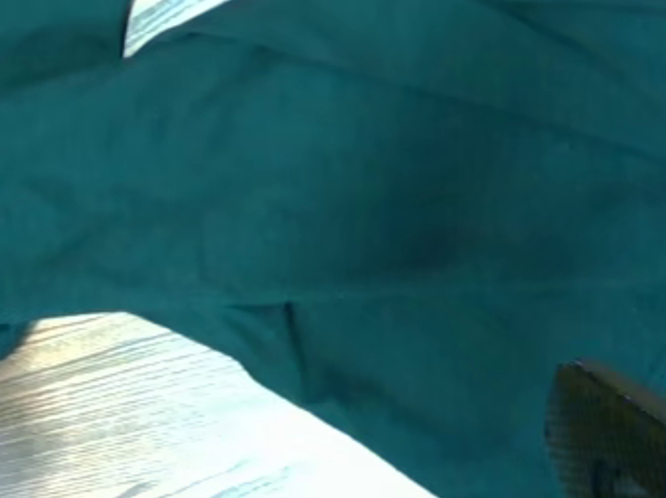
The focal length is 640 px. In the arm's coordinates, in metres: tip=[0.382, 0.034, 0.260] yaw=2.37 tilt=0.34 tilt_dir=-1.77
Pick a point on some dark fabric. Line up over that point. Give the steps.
Dark fabric: pixel (404, 180)
Going straight down, the gripper lands at: (341, 154)
Offset right in the image: about 0.034 m
Offset up in the image: about -0.014 m
Image right, in the arm's axes = (cos(yaw), sin(yaw)) = (cos(2.37), sin(2.37)) = (-0.717, 0.697)
Image up, in the arm's axes = (-sin(yaw), cos(yaw)) = (-0.697, -0.717)
Move = offset right * image right + offset up * image up = 0.034 * (-0.717, 0.697) + (-0.014) * (-0.697, -0.717) = (-0.015, 0.034) m
New position = tip + move = (0.382, 0.034) + (-0.015, 0.034) = (0.367, 0.068) m
Length of the move = sqrt((-0.015)^2 + 0.034^2) = 0.037 m
Already lined up (within 0.02 m)? 0.037 >= 0.02, so no
